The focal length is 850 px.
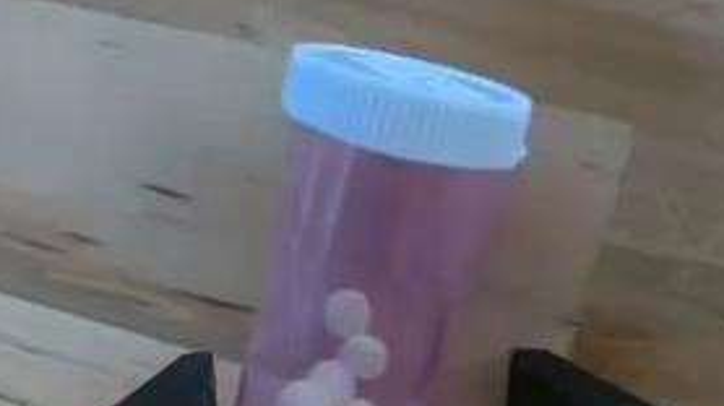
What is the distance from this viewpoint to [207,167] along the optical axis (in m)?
0.108

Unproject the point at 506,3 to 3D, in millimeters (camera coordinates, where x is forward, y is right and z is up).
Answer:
(97, 16, 22)

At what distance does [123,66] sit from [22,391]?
51 millimetres

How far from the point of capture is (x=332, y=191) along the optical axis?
9.8 cm

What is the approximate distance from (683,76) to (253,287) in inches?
2.23

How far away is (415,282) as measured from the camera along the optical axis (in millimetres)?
100

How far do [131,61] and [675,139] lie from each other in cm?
6.6

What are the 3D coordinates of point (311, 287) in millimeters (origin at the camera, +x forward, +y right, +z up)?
(103, -6, -10)

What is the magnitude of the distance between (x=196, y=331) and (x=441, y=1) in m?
0.053

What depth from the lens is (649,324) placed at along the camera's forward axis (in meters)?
0.101

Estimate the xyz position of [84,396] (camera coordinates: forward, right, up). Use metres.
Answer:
(0.117, -0.040, -0.028)

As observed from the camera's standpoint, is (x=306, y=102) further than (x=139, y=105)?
No

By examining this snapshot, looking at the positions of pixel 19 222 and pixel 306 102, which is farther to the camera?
pixel 19 222

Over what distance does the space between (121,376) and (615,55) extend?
0.251 feet

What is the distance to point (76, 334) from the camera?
0.116 m

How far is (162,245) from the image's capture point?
0.363 feet

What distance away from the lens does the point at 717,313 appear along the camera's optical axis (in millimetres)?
99

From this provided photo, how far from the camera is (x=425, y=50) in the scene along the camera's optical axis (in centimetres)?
10.0

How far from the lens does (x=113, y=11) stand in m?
0.106
